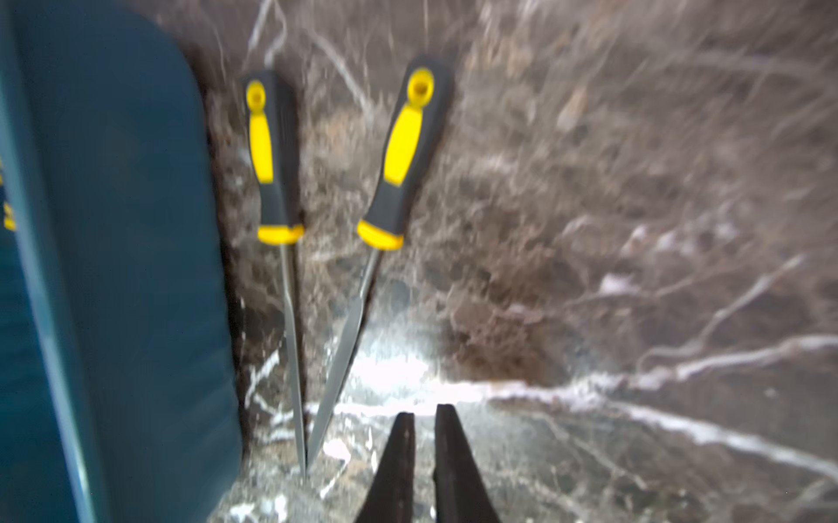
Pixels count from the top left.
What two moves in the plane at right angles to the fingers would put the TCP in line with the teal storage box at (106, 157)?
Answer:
Left by 9.2 cm and up by 7.5 cm
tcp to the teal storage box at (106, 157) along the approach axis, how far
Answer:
2.7 cm
